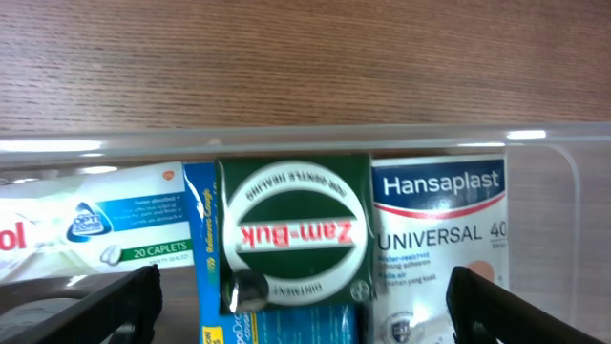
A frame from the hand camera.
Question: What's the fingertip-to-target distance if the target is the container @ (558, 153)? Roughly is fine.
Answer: 21 cm.

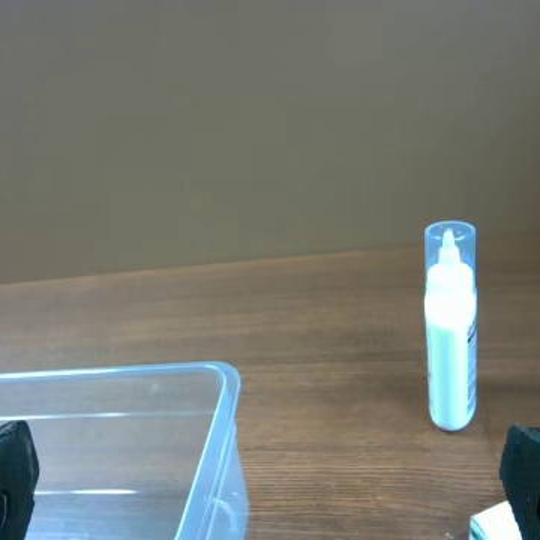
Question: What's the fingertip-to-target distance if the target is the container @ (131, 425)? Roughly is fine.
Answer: 24 cm.

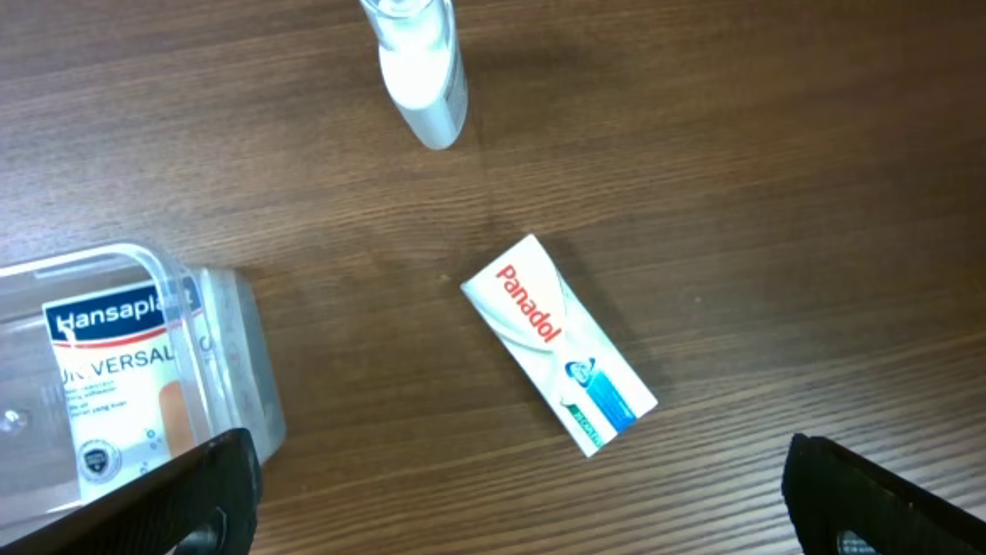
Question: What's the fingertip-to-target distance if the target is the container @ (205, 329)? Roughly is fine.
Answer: 24 cm.

